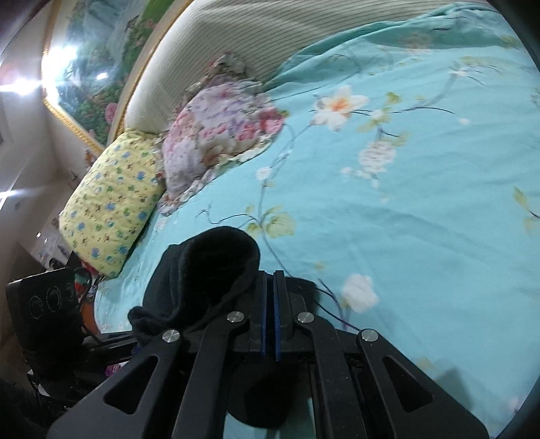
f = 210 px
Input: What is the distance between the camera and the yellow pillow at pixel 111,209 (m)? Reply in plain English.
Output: It's 0.560 m away.
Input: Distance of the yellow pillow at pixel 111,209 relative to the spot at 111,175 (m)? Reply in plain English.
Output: They're about 0.133 m apart.
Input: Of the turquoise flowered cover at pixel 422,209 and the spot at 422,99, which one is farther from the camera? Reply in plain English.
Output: Farther: the spot at 422,99
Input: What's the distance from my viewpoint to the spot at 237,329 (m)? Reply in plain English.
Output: That's 0.074 m.
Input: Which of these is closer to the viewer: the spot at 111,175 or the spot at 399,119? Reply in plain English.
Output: That would be the spot at 399,119.
